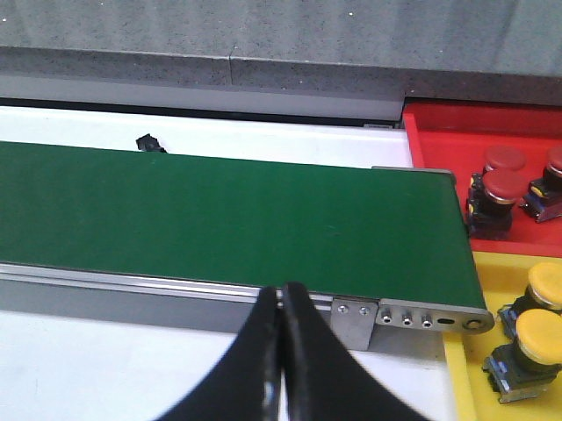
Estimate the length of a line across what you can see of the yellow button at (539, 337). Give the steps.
Physical size ≈ 3.6 cm
Edge pixels: (539, 309), (539, 363)
Apparent size = 363 − 309 = 54 px
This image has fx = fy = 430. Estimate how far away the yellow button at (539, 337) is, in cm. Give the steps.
Distance from the camera = focal length × physical size / apparent size = 430 × 3.6 / 54 = 28.7 cm
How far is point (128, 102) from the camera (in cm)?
61.3
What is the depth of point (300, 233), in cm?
35.9
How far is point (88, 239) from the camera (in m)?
0.35
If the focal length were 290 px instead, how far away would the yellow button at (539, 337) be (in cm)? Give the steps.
Distance from the camera = focal length × physical size / apparent size = 290 × 3.6 / 54 = 19.3 cm
